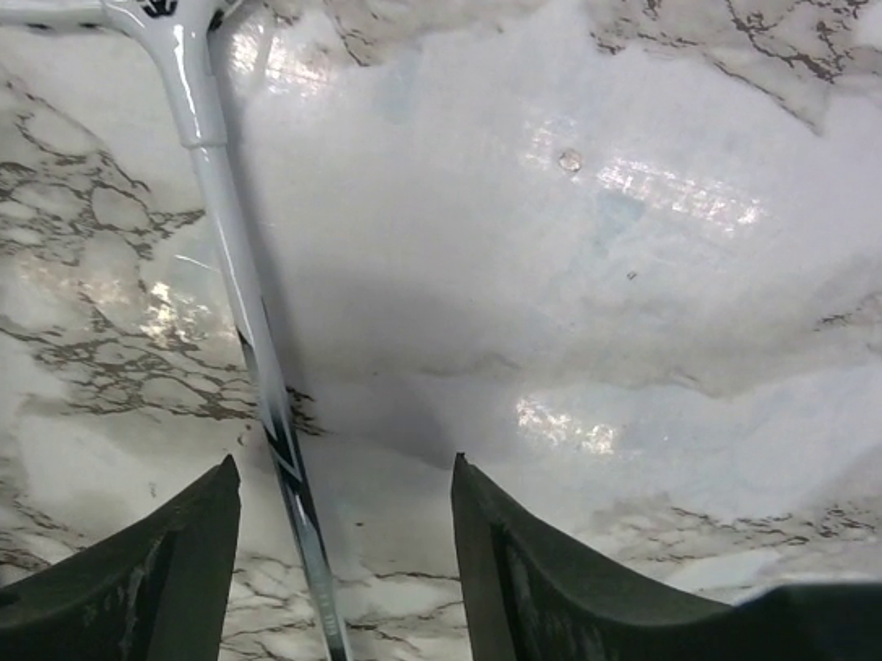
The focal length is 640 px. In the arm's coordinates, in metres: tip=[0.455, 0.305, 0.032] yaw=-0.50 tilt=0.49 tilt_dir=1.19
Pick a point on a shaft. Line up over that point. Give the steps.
Shaft: pixel (283, 463)
Where the gripper would land: (347, 456)
Gap right in the image ≈ -0.015 m
Gap up in the image ≈ 0.001 m
Image right, in the arm's axes = (cos(yaw), sin(yaw)) = (cos(-0.50), sin(-0.50)) = (0.878, -0.479)
Image up, in the arm's axes = (-sin(yaw), cos(yaw)) = (0.479, 0.878)
Move = gap right * image right + gap up * image up = -0.015 * (0.878, -0.479) + 0.001 * (0.479, 0.878) = (-0.013, 0.008) m
Target = tip + move = (0.455, 0.305) + (-0.013, 0.008) = (0.442, 0.313) m
Distance to move = sqrt((-0.013)^2 + 0.008^2) = 0.015 m
Lined up before moving (within 0.02 m)? 0.015 < 0.02, so yes
